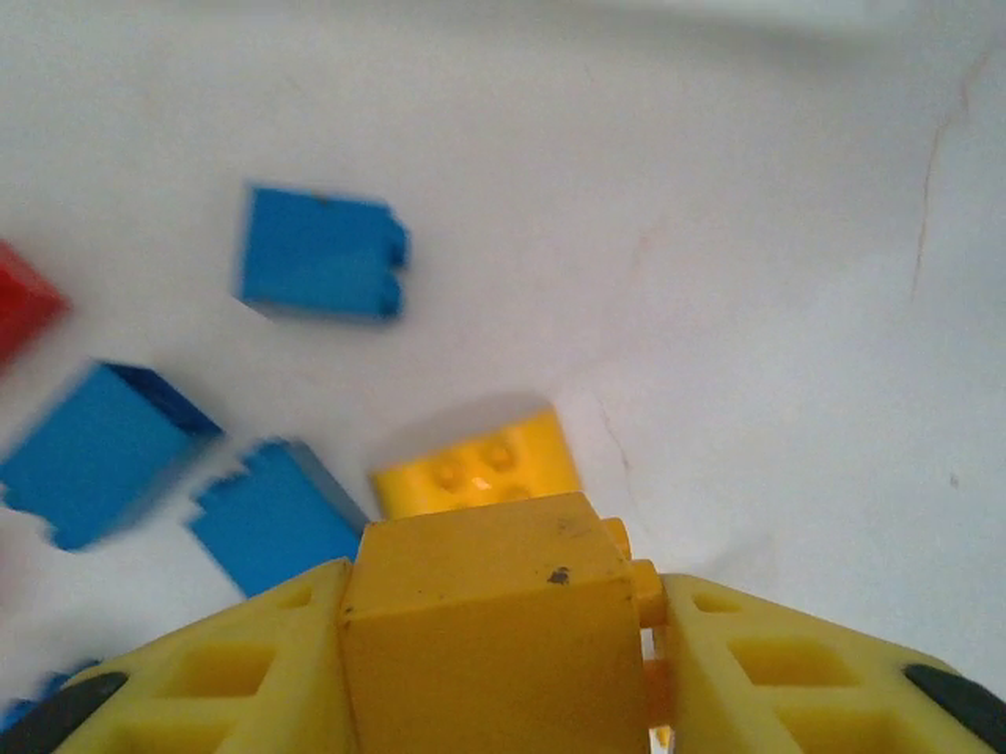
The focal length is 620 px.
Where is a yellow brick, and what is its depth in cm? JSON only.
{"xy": [491, 619], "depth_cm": 7.8}
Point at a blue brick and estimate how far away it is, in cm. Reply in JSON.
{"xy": [123, 432], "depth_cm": 15.8}
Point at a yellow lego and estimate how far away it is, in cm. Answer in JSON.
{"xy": [519, 462], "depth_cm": 18.2}
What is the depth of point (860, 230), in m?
0.221
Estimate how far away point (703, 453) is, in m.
0.209
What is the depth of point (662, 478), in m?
0.207
